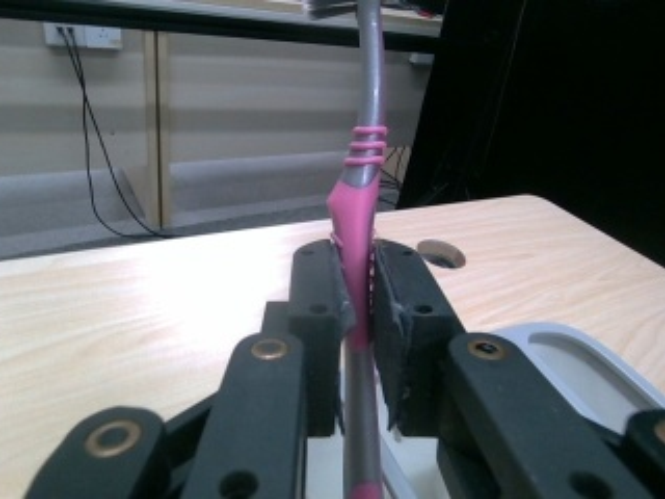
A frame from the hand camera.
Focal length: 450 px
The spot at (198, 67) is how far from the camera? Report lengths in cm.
132.1 cm
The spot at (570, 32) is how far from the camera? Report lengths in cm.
119.7 cm
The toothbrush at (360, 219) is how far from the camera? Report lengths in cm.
10.9 cm
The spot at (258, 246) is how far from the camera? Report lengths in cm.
40.5 cm
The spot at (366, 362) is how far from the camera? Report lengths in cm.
10.4 cm
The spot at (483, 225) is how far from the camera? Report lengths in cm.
52.6 cm
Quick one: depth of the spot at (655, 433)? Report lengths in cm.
5.7 cm
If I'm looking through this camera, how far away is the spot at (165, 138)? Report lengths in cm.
138.7 cm
